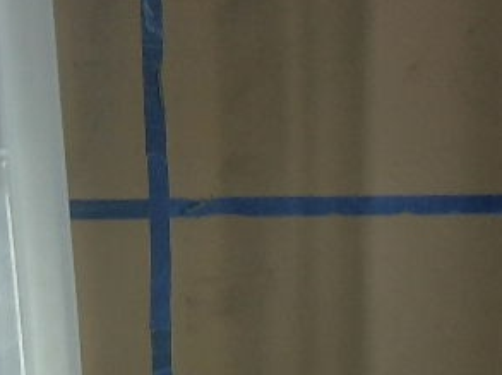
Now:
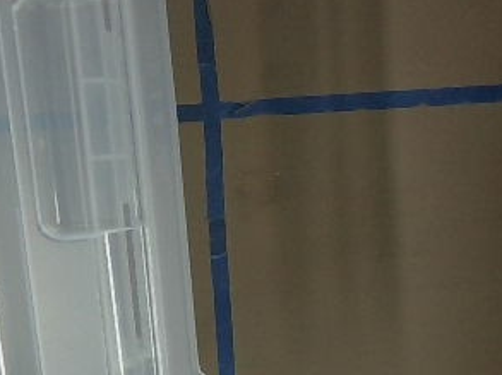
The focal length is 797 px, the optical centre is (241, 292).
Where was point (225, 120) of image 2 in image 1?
[175, 219]
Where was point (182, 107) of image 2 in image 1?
[126, 202]
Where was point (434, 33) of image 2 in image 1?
[424, 132]
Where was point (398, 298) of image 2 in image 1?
out of view
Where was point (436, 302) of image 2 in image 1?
out of view
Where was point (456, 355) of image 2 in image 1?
out of view
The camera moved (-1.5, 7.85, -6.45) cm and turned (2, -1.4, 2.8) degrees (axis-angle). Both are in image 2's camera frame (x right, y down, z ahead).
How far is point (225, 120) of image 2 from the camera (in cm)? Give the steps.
In image 1: (175, 219)
Lens distortion: small
With the camera's turn undone = (175, 219) rotated by (-2, 1.4, -2.8) degrees = (192, 250)
Disparity in y = 250 - 120 = 130 px
Pixels from centre = 250 - 292 = -42 px
Depth = (focal length · move down - pixels from centre · move ahead) / disparity = (797 · 7.85 - (-42) · (-6.45)) / 130 = (6256.45 - 270.9) / 130 = 5985.55 / 130 = 46.0 cm
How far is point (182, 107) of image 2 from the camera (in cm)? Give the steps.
In image 1: (126, 202)
Lens distortion: small
With the camera's turn undone = (126, 202) rotated by (-2, 1.4, -2.8) degrees = (143, 236)
Disparity in y = 236 - 107 = 129 px
Pixels from centre = 236 - 292 = -56 px
Depth = (focal length · move down - pixels from centre · move ahead) / disparity = (797 · 7.85 - (-56) · (-6.45)) / 129 = (6256.45 - 361.2) / 129 = 5895.25 / 129 = 45.7 cm
